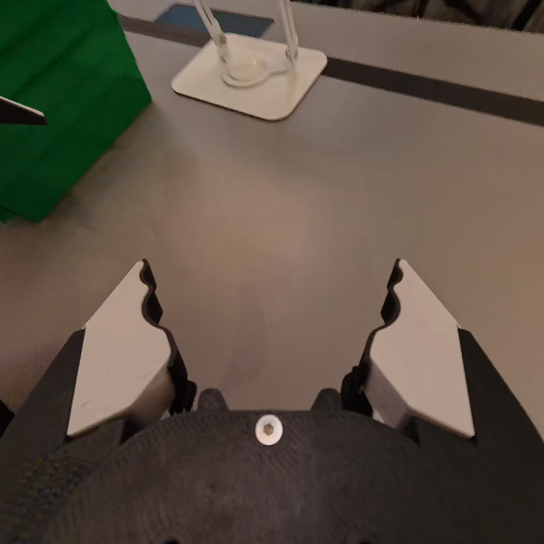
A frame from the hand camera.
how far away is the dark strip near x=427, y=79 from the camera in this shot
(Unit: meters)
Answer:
0.330 m
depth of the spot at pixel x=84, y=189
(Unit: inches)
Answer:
12.9 in
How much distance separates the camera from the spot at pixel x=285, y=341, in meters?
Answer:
0.224 m
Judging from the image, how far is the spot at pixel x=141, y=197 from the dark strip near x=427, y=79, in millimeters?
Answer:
439 mm
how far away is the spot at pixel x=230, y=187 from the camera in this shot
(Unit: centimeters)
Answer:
30.0 cm
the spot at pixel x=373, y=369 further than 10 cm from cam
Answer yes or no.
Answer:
no
